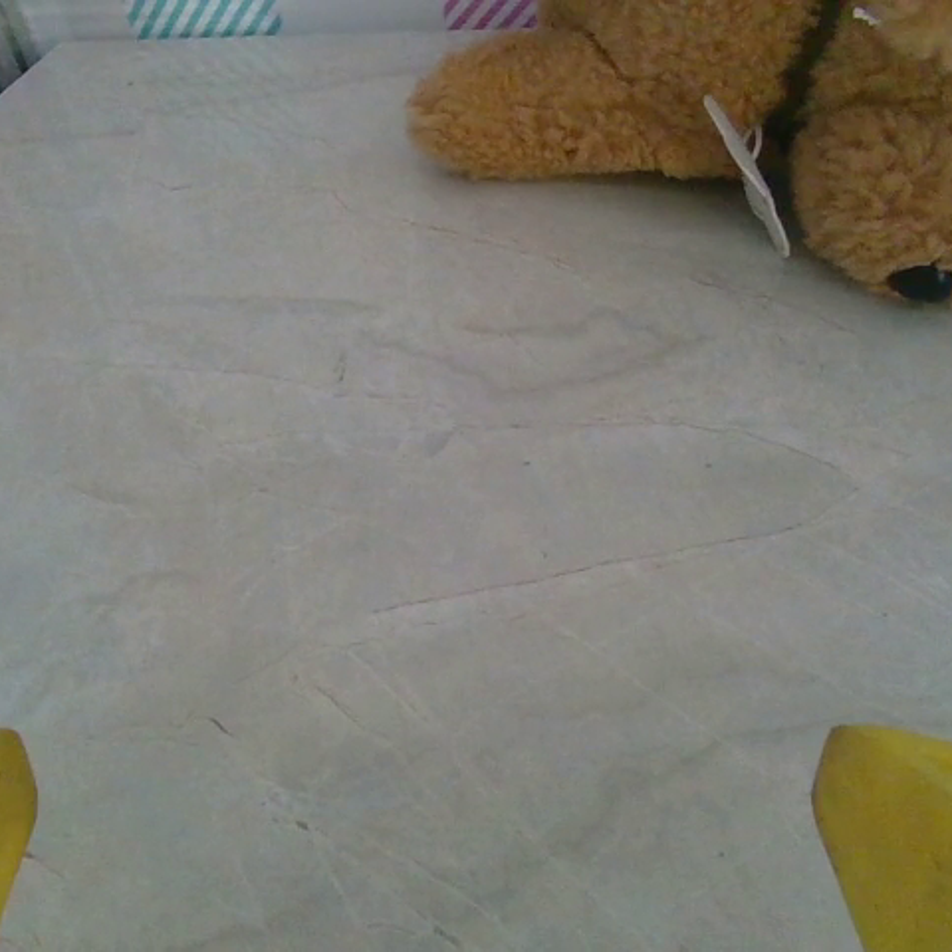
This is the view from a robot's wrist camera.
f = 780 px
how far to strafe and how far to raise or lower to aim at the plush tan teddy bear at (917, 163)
right: 126 mm, up: 59 mm
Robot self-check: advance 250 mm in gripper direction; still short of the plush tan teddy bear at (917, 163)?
no
